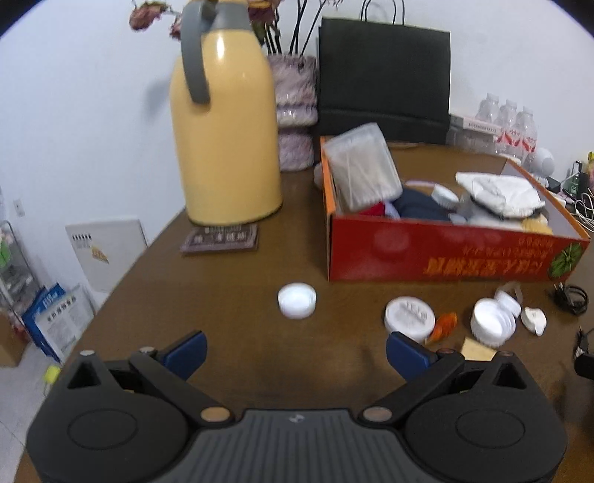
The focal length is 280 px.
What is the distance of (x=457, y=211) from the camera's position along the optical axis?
1.026 ft

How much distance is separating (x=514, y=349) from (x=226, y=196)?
0.342m

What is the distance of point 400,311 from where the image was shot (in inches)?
7.93

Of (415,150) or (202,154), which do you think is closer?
(202,154)

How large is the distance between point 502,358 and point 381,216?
19.5 cm

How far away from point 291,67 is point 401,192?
12.80 inches

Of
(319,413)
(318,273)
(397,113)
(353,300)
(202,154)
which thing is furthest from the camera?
(397,113)

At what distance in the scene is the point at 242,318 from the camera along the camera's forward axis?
8.50 inches

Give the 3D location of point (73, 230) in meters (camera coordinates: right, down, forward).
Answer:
(-0.867, -0.146, 0.798)

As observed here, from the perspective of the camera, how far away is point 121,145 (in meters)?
0.619

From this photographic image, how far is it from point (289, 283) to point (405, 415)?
195mm

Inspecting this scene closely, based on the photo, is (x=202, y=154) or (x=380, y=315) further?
(x=202, y=154)

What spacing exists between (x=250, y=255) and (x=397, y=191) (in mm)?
172

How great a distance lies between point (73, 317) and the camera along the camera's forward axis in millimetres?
929

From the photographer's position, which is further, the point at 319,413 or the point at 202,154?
the point at 202,154

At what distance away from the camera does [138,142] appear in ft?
2.016

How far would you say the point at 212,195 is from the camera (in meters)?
0.319

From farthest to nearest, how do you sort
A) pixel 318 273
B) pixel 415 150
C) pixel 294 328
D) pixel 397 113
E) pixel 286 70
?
1. pixel 397 113
2. pixel 286 70
3. pixel 415 150
4. pixel 318 273
5. pixel 294 328

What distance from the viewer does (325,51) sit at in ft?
1.280

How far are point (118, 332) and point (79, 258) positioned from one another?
101.4cm

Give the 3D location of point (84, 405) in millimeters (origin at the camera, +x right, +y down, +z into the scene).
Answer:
(-57, 36, 50)

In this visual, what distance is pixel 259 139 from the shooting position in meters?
0.304

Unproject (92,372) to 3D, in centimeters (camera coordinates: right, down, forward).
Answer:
(-7.1, 3.6, 7.1)
